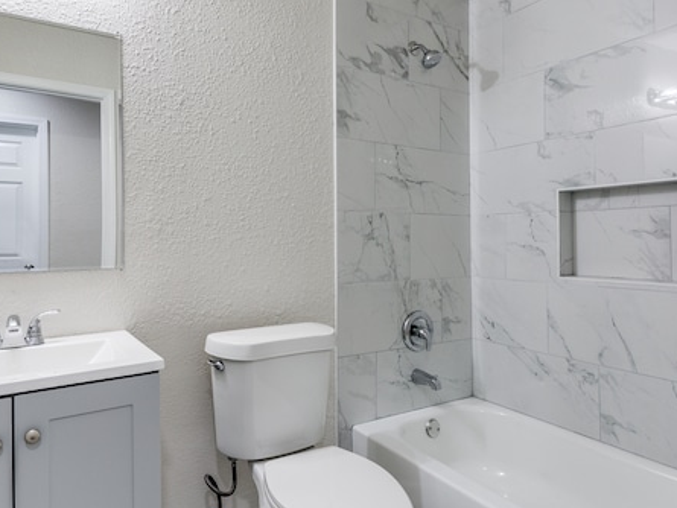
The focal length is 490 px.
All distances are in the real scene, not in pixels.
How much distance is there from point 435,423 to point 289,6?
1.83 metres

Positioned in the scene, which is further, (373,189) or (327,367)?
(373,189)

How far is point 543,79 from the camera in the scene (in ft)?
6.86

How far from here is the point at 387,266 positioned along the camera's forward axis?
2.13 metres

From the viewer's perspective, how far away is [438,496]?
1.64 m

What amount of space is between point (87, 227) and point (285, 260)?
72cm

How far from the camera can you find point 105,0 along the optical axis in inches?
59.0

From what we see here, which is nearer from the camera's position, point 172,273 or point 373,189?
point 172,273

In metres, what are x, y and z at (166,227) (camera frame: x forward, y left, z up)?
(1.63, 0.59, 0.09)

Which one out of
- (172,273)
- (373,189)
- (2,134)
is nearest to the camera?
(2,134)

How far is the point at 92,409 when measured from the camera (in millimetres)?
1136

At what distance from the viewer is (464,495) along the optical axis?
154 cm

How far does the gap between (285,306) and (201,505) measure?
755 millimetres

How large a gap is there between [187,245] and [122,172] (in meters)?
0.32

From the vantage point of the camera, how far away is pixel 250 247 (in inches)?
71.2

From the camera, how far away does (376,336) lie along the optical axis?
6.93 feet

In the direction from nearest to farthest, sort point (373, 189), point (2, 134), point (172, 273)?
point (2, 134)
point (172, 273)
point (373, 189)

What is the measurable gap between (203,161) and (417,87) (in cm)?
106

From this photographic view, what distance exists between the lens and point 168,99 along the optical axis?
1624 millimetres

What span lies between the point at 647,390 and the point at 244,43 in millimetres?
1908

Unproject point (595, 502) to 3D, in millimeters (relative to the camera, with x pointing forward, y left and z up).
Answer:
(1858, -919, -893)

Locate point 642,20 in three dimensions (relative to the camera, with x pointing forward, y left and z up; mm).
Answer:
(1784, -1074, 831)

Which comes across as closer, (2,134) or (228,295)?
(2,134)
